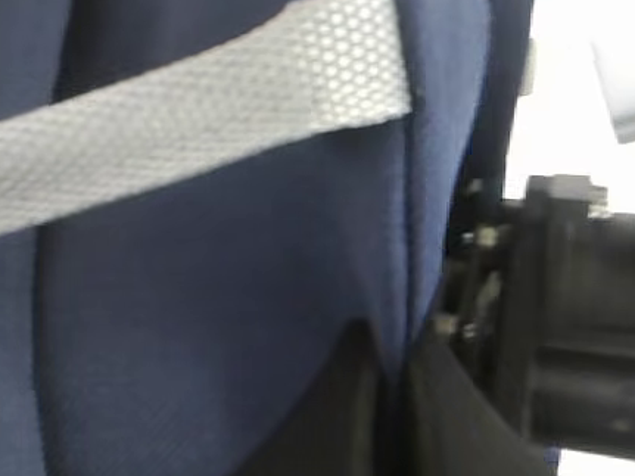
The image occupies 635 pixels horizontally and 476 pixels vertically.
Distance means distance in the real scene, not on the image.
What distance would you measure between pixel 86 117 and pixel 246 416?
2.32 inches

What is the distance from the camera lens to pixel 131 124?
0.110 metres

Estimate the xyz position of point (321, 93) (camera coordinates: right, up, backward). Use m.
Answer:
(0.001, 0.021, -0.106)

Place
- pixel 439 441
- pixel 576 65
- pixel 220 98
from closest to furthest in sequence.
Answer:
1. pixel 439 441
2. pixel 220 98
3. pixel 576 65

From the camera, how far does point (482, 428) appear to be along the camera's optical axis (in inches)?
3.31

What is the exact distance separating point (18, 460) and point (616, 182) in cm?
41.3

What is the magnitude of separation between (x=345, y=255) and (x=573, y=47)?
0.371 m

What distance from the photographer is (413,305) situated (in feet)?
0.357

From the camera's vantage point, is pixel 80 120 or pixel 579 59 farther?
pixel 579 59

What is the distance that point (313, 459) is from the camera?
3.04 inches

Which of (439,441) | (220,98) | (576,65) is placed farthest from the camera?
(576,65)

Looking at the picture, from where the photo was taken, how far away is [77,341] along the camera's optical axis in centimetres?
13.7

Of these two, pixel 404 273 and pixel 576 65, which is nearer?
pixel 404 273

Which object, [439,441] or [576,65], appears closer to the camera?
[439,441]

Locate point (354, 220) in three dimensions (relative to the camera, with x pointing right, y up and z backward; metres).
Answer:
(0.006, 0.003, -0.117)

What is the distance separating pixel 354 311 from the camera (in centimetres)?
12.0

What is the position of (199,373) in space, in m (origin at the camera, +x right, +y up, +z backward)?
(-0.021, -0.024, -0.135)

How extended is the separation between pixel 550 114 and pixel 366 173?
34.1cm

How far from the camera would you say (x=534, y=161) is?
413 mm

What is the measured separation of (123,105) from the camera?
4.31 inches

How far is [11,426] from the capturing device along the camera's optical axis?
5.46 inches

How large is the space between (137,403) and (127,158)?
4.9cm

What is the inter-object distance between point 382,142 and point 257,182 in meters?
0.027
